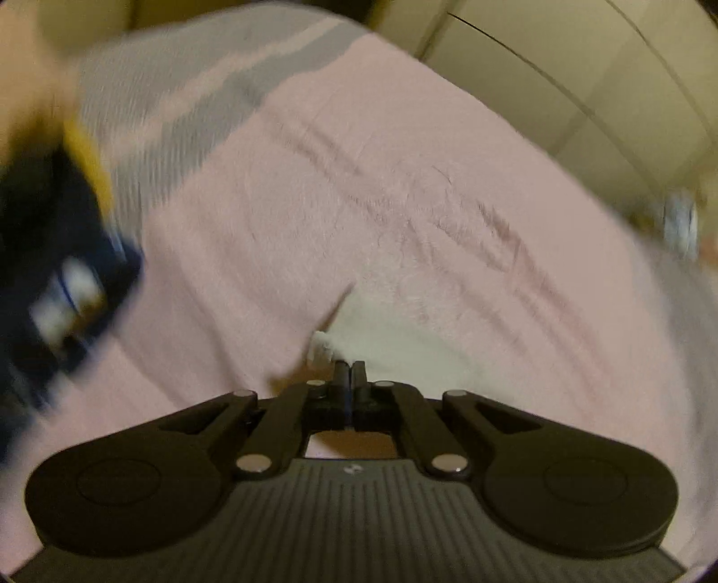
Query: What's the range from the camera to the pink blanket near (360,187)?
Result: ~30.4cm.
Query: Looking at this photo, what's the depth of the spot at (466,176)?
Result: ~39.2cm.
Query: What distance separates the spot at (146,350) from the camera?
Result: ~16.8cm.
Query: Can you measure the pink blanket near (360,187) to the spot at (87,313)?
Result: ~25.2cm.
